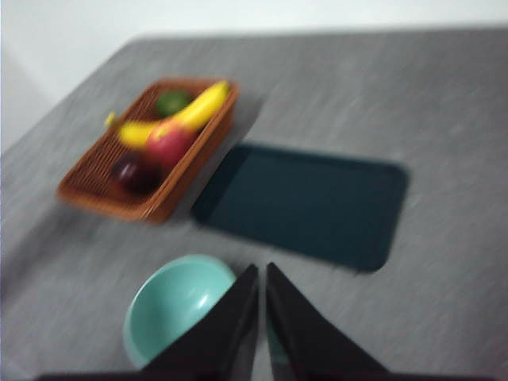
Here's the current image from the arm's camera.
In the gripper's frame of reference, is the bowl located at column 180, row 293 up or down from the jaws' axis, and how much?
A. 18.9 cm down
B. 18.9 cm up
A. 18.9 cm down
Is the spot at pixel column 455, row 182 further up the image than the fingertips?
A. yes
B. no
A. yes
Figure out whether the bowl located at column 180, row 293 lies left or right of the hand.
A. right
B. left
B. left
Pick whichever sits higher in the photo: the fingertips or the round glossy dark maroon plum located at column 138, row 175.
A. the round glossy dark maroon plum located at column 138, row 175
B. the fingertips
A. the round glossy dark maroon plum located at column 138, row 175
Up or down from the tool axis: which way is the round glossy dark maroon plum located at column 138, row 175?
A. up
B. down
B. down
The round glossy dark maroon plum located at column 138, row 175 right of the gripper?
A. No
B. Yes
A. No
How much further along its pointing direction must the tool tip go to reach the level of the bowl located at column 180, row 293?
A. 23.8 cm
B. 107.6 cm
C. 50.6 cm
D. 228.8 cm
A. 23.8 cm
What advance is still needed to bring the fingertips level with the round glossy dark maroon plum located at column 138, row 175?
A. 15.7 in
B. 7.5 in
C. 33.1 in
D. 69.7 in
A. 15.7 in
